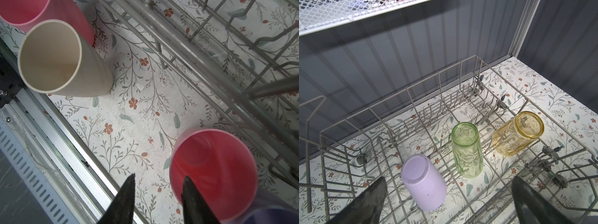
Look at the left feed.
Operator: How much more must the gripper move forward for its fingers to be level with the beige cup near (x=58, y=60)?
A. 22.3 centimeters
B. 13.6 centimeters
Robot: B
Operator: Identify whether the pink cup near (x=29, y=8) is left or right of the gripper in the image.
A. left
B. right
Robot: A
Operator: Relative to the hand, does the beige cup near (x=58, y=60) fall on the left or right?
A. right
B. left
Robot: B
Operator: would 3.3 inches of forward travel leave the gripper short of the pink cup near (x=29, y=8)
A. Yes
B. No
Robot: A
